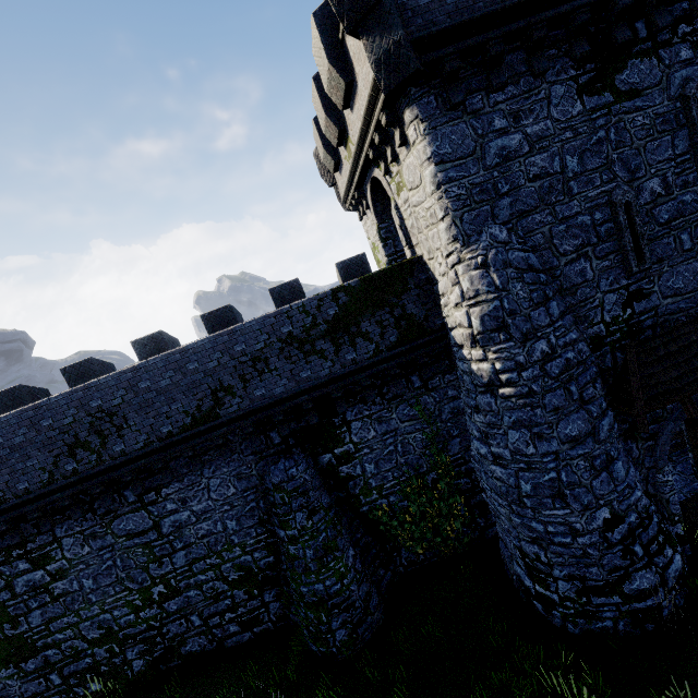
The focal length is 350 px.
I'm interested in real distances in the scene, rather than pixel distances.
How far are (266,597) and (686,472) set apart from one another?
1544 cm

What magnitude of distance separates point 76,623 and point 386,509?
10973mm

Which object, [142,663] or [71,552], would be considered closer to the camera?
[71,552]

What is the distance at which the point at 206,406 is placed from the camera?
34.8 feet

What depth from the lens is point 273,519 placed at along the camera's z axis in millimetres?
11680

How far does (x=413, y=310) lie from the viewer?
10844mm

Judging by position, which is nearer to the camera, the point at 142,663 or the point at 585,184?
the point at 585,184

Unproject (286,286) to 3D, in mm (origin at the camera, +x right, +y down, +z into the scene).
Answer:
(-2614, -2614, 14547)

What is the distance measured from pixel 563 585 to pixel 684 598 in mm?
2971

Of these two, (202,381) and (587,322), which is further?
(202,381)

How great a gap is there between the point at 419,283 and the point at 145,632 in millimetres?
14844

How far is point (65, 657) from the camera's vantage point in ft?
38.5

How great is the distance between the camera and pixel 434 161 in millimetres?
7918

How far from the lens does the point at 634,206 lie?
8258 mm

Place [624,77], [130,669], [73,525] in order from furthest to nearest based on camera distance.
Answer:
[130,669] → [73,525] → [624,77]

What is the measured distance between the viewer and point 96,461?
10.5m

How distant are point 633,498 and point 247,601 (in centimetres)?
1213

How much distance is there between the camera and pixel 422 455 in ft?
39.4

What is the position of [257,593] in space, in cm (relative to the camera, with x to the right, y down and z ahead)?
(-316, 849, 1210)

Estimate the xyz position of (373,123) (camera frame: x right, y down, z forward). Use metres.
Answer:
(0.64, -5.90, 9.15)

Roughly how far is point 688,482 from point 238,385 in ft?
50.8

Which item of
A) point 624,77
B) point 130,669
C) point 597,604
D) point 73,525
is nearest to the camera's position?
point 624,77

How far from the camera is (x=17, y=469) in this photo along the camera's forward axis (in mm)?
10336
